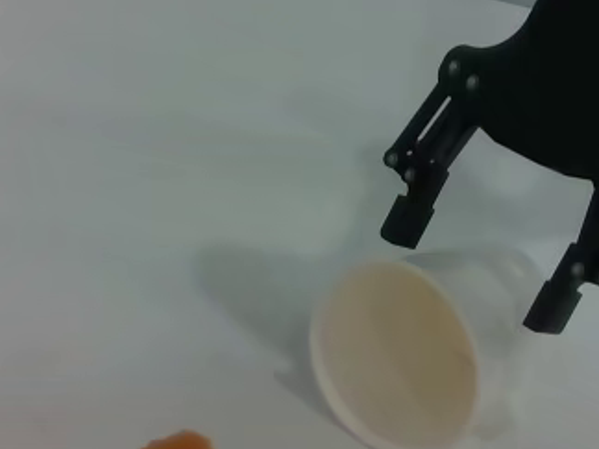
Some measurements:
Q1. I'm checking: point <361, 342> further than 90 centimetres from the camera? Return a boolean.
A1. false

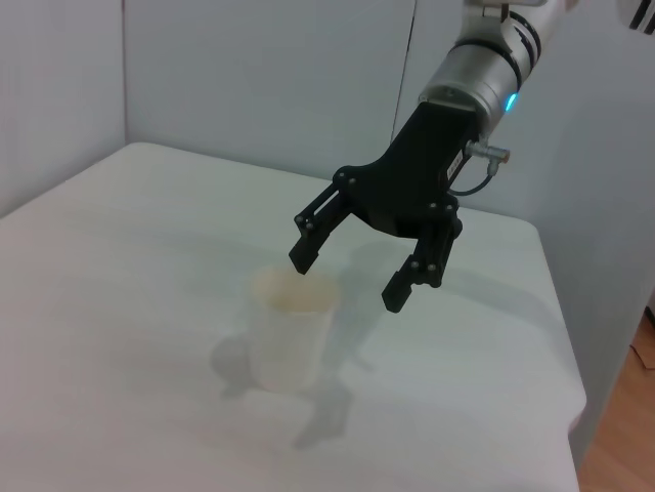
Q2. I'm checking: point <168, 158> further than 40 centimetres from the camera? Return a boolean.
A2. true

